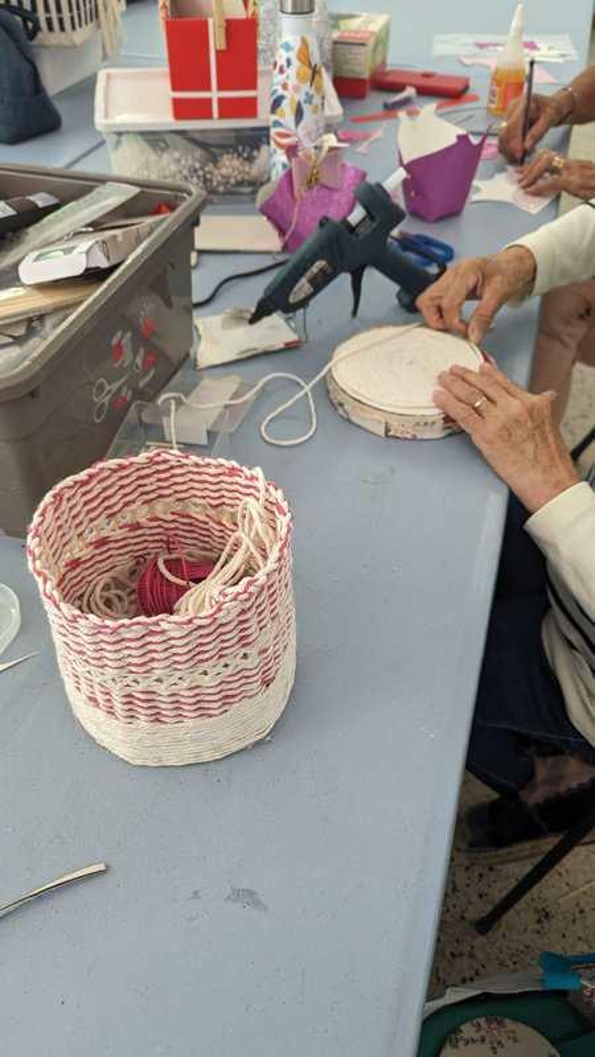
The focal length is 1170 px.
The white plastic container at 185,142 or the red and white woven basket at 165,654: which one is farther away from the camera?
the white plastic container
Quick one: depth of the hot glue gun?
~117.4 centimeters
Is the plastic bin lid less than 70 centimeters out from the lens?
no
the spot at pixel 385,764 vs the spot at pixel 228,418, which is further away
the spot at pixel 228,418
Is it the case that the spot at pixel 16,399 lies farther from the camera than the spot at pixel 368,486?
no
